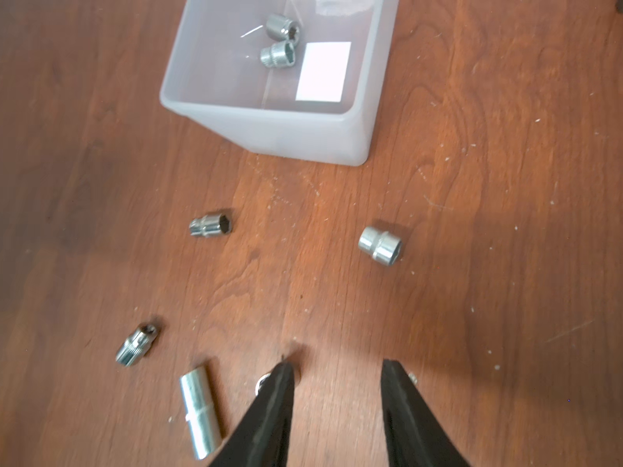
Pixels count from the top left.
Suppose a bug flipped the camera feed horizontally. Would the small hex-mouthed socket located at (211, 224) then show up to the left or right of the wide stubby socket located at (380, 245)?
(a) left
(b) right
(b) right
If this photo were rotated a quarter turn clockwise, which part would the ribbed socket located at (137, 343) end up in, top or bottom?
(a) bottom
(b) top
(b) top
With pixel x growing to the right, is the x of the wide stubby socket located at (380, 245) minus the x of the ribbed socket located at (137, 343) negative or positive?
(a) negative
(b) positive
(b) positive
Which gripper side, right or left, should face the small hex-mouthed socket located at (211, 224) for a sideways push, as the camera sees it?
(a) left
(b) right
(a) left
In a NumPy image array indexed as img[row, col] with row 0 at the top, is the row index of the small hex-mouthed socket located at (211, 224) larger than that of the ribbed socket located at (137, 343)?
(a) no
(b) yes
(a) no
